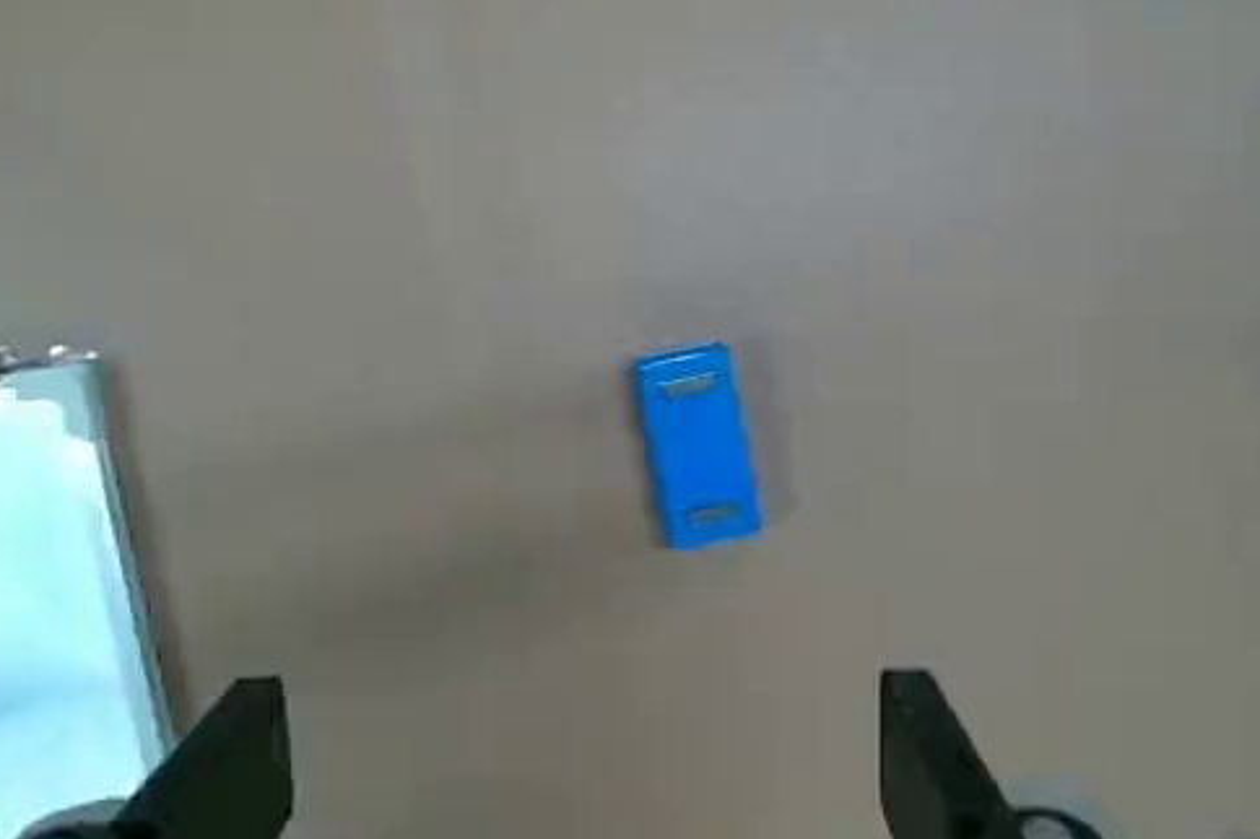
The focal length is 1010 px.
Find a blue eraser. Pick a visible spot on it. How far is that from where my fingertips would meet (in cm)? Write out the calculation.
Where the fingertips would meet: at (592, 679), depth ≈ 15.6 cm
Blue eraser: at (687, 388), depth ≈ 54.8 cm
Forward = object depth - fingertip depth = 54.8 - 15.6 = 39.2 cm
Right of the fingertips ≈ 3.0 cm
Down from the fingertips ≈ -2.1 cm
Straight-line distance = √(forward² + right² + down²) = √(39.2² + 3.0² + (-2.1)²) = 39.4 cm
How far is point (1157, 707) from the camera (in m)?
0.594
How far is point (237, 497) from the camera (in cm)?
58.0
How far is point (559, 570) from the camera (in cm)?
58.5
